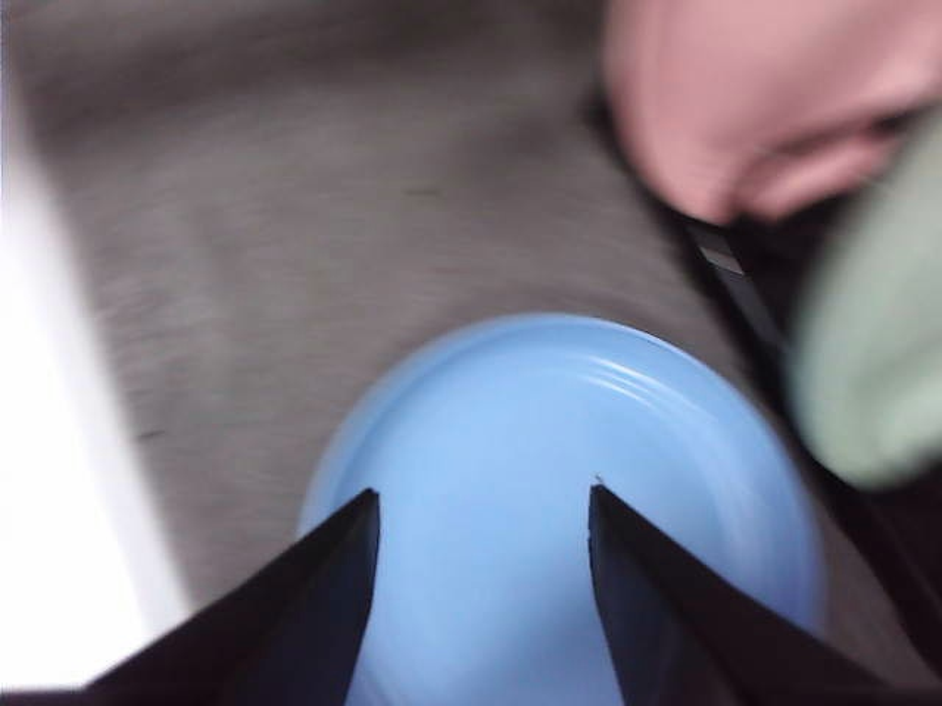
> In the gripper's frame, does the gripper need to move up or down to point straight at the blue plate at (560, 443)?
Down.
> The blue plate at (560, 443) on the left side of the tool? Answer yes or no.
No.
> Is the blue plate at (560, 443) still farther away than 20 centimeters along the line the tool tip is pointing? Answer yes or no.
No.
